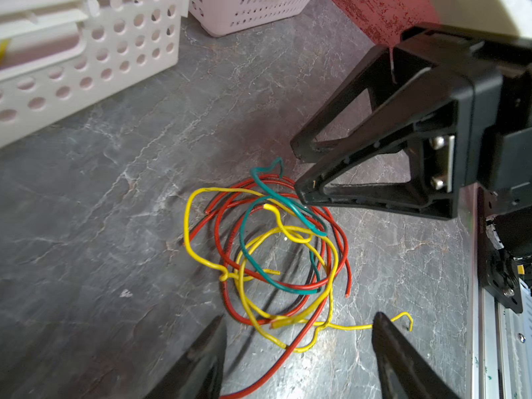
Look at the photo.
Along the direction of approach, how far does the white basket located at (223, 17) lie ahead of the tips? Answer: Close to 0.229 m.
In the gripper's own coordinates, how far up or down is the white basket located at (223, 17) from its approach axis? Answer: Shift 0.141 m up.
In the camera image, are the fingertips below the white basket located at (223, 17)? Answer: Yes.
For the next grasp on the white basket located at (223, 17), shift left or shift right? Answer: I'm going with left.
